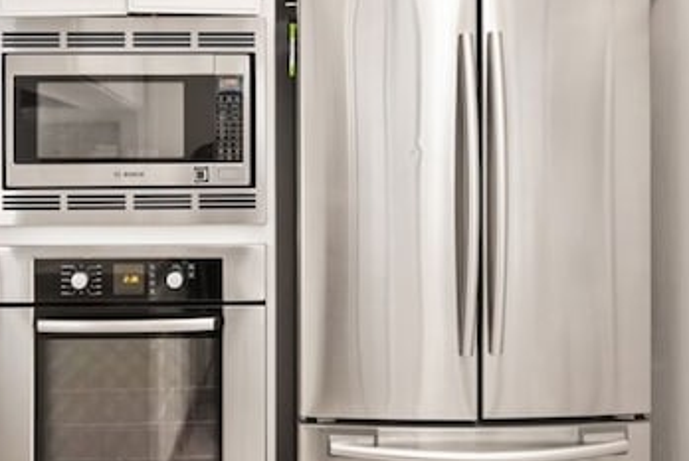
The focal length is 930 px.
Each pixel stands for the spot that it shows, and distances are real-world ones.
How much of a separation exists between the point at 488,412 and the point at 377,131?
702 millimetres

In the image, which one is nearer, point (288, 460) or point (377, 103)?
point (377, 103)

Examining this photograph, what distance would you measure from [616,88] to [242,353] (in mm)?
1077

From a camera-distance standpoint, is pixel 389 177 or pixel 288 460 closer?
pixel 389 177

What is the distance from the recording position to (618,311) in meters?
2.24

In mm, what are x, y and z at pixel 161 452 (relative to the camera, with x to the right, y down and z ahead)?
(-433, 523, 2200)

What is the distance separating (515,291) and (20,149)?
3.96 ft

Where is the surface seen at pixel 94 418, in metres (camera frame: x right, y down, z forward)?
(-0.59, 0.44, 2.18)

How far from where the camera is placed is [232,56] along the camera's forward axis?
7.21 feet

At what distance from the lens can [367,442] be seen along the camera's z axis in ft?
7.19

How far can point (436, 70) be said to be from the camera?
2163 mm

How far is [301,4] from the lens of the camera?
2162 mm

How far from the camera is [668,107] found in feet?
7.57

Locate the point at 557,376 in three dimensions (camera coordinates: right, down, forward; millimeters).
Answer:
(494, 340, 2227)

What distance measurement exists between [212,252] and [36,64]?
0.61m

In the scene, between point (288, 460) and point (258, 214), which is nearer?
point (258, 214)

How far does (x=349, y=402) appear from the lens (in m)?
2.20

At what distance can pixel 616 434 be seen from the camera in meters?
2.26

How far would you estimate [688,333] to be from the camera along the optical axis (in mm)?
2222

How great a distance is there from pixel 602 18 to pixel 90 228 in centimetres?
130

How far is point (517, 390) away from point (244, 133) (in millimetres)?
878
